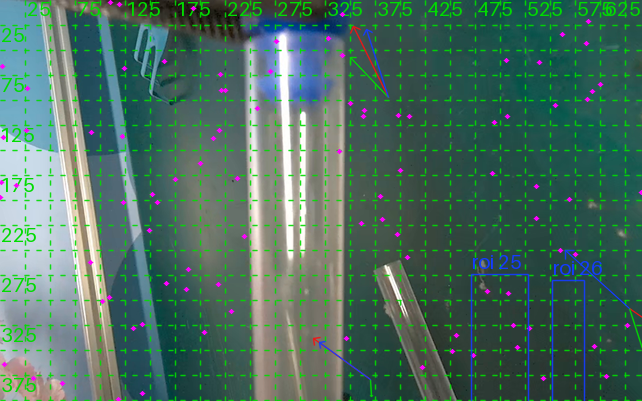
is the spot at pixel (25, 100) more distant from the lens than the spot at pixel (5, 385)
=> Yep.
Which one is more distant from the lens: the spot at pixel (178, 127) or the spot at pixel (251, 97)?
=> The spot at pixel (178, 127).
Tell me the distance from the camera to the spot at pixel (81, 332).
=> 19.6 inches.
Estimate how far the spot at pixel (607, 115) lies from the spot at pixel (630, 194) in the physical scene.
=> 1.0 inches.
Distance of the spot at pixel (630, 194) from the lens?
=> 5.4 inches.
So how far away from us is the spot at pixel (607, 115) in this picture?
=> 5.4 inches.
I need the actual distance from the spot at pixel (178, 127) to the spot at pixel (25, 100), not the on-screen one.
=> 10.3 inches.
